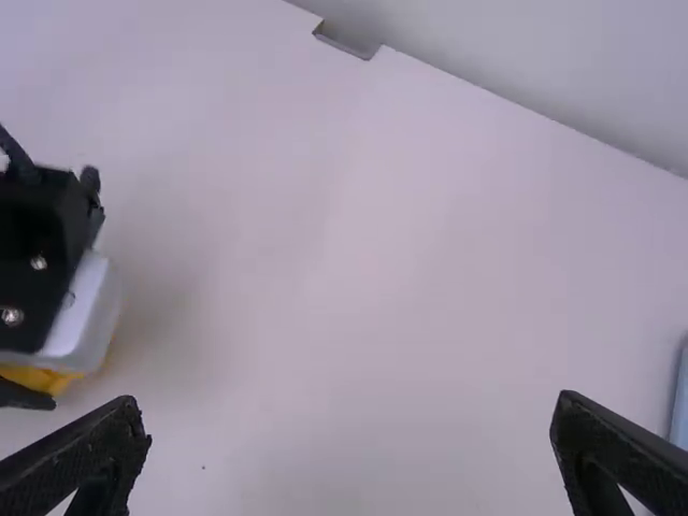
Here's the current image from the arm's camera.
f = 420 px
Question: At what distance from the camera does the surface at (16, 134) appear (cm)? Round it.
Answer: Approx. 33 centimetres.

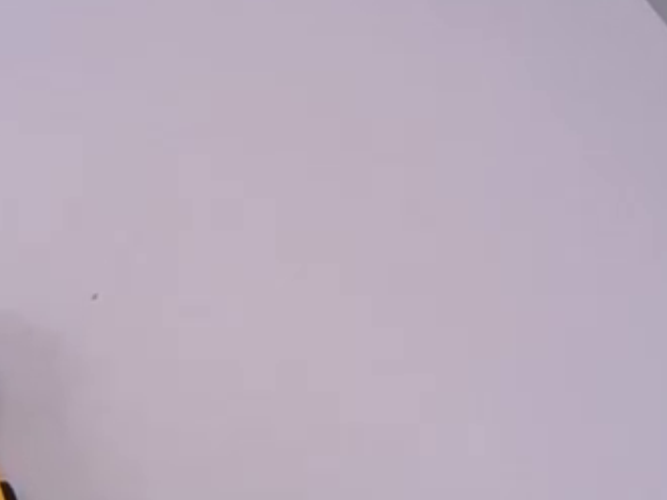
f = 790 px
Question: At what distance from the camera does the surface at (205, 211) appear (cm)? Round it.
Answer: Approx. 27 centimetres.

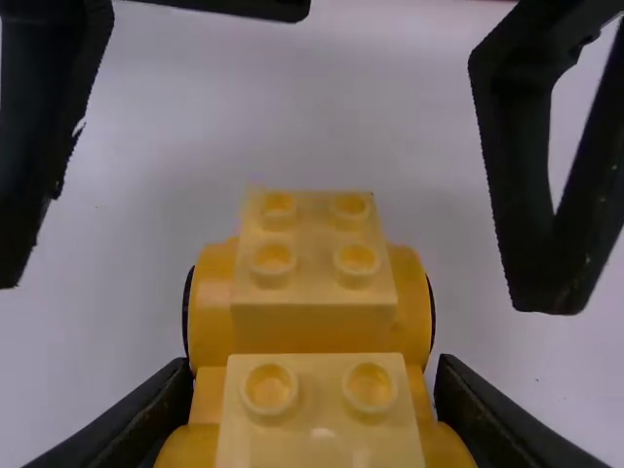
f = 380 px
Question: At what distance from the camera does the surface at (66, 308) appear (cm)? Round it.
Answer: Approx. 12 centimetres.

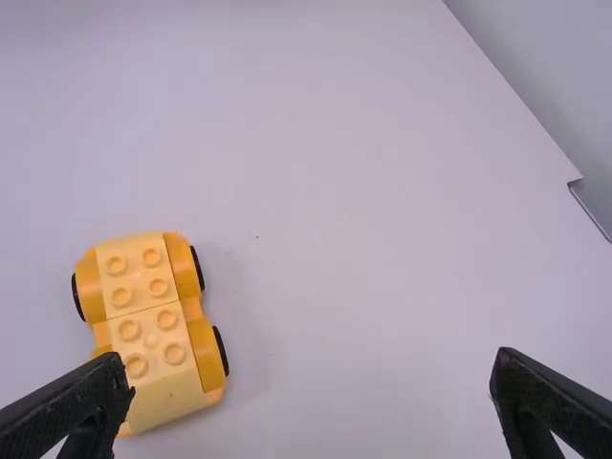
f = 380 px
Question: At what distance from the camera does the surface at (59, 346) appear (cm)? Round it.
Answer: Approx. 19 centimetres.

